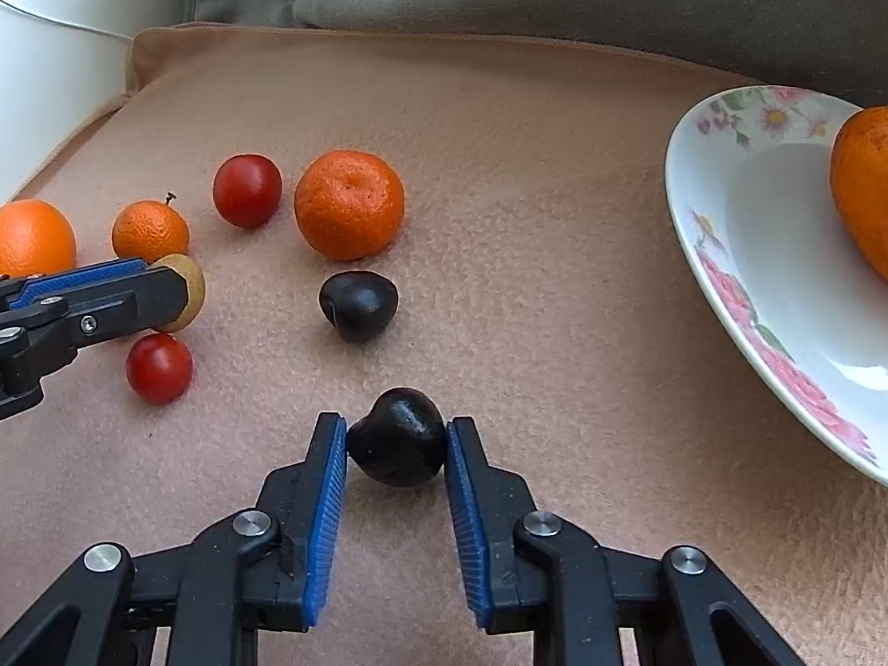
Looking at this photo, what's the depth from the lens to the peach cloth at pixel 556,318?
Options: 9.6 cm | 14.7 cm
14.7 cm
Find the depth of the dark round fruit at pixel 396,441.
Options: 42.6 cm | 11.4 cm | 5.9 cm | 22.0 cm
11.4 cm
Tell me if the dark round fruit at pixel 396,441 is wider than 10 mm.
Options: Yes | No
Yes
